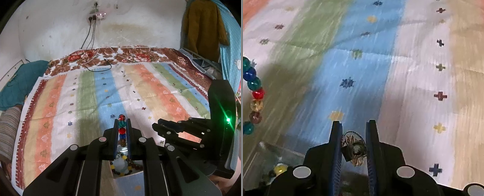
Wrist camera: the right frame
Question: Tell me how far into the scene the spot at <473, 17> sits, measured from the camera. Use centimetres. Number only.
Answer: 43.7

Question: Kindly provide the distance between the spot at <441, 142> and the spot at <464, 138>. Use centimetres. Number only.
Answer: 3.4

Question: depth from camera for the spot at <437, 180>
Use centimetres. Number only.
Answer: 24.9

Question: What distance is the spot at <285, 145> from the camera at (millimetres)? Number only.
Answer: 286

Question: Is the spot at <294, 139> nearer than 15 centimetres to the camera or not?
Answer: No

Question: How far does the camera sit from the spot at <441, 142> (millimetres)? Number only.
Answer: 278

